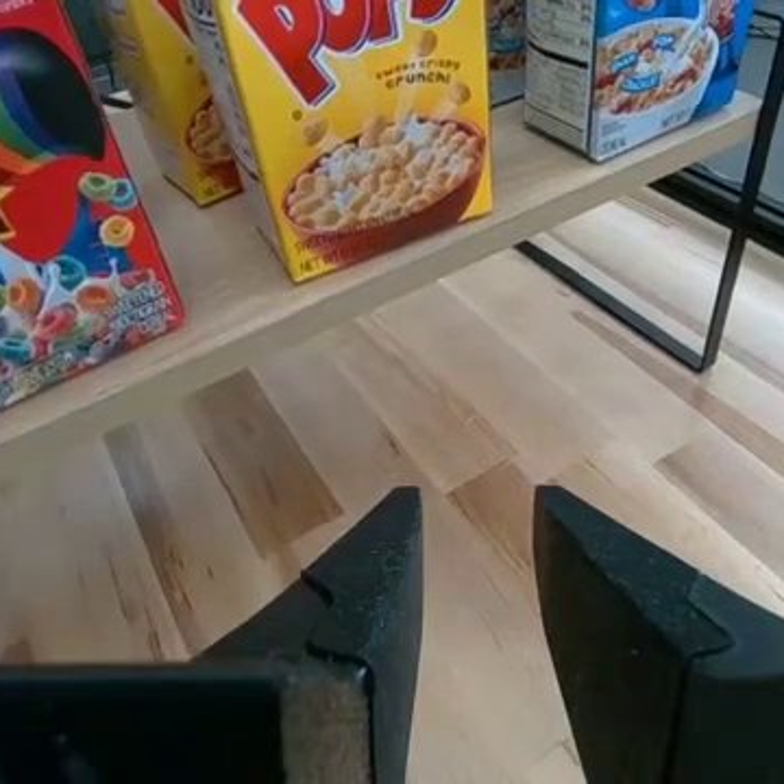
On the horizontal axis of the image, the yellow cereal box at pixel (349, 77) is positioned relative to the gripper on the left.
Gripper direction (vertical, image) to get away from the yellow cereal box at pixel (349, 77): down.
